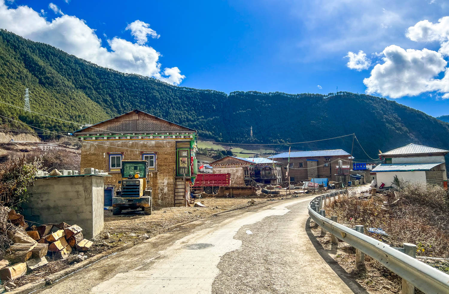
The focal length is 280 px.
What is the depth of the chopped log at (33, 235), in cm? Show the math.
Opposite edges: (27, 233), (39, 234)
Real size ≈ 34.6 cm
Apparent size = √((39 - 27)² + (234 - 233)²) = 12 px
Distance = focal length × real size / apparent size = 280 × 34.6 / 12 = 807.3 cm
